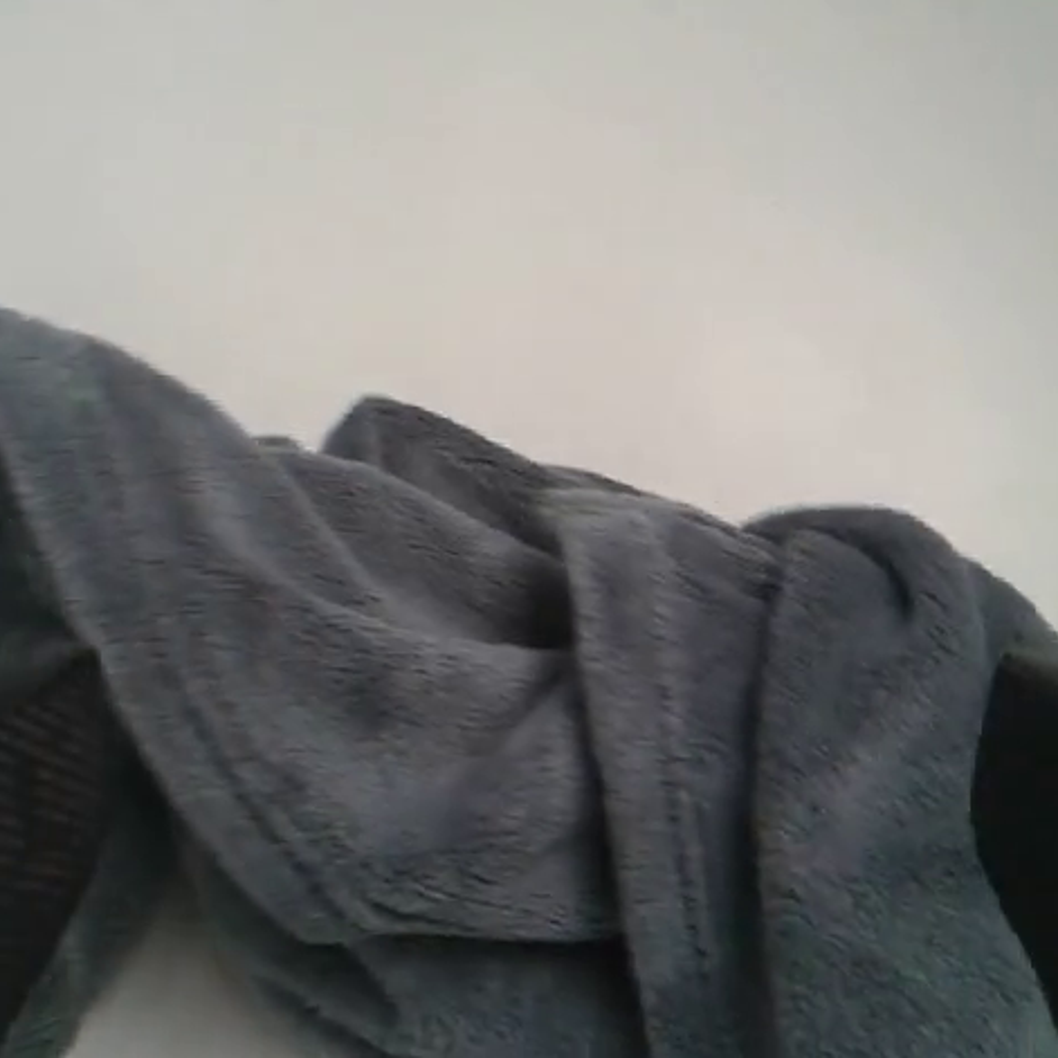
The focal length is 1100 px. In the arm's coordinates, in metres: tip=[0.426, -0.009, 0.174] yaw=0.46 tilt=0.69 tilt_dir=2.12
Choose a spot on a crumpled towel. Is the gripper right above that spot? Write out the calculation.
Crumpled towel: pixel (490, 724)
Going straight down, the gripper lands at: (565, 816)
Error right in the image ≈ -0.016 m
Error up in the image ≈ 0.019 m
Image right, in the arm's axes = (cos(yaw), sin(yaw)) = (cos(0.46), sin(0.46)) = (0.896, 0.444)
Image up, in the arm's axes = (-sin(yaw), cos(yaw)) = (-0.444, 0.896)
Move = error right · image right + error up · image up = -0.016 · (0.896, 0.444) + 0.019 · (-0.444, 0.896) = (-0.023, 0.010) m
Goal = tip + move = (0.426, -0.009) + (-0.023, 0.010) = (0.403, 0.001) m
Distance to move = √((-0.023)² + 0.010²) = 0.025 m
Lined up (within 0.02 m)? 0.025 ≥ 0.02, so no
